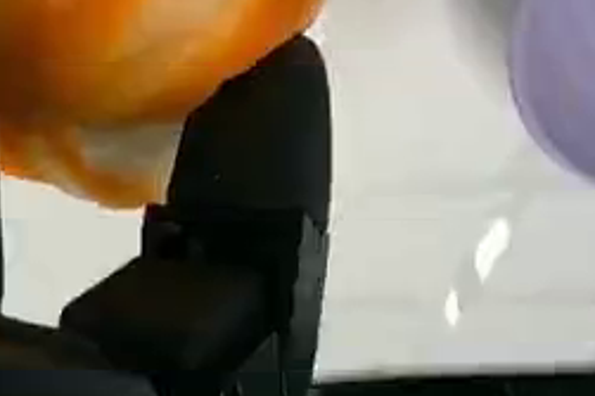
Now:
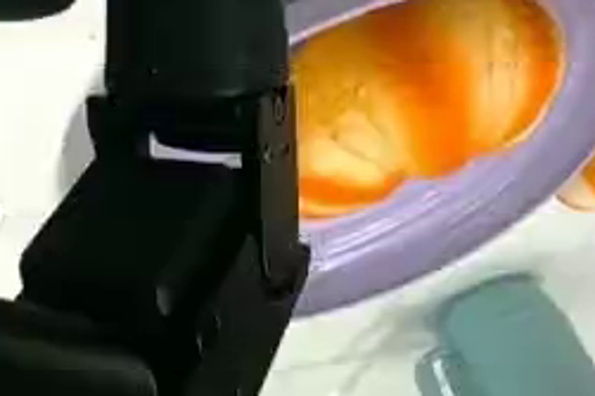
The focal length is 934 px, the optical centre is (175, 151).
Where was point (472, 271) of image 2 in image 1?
out of view
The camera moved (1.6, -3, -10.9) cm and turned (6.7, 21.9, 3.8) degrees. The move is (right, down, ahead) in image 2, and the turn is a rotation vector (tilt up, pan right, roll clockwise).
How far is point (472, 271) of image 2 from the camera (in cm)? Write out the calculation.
Same point in image 1: out of view, so can't triangulate
Depth ≈ 47.7 cm
